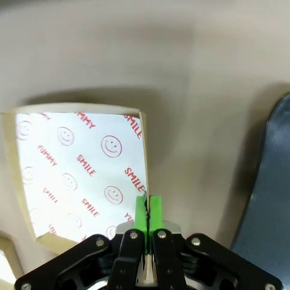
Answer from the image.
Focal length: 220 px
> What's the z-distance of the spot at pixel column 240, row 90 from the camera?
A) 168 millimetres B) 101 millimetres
A) 168 millimetres
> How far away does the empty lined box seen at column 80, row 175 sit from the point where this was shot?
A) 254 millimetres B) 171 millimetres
B) 171 millimetres
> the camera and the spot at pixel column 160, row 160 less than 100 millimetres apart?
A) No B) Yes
A) No
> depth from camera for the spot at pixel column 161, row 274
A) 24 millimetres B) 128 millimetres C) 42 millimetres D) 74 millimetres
D) 74 millimetres
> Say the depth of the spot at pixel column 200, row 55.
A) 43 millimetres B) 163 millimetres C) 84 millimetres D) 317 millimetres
B) 163 millimetres
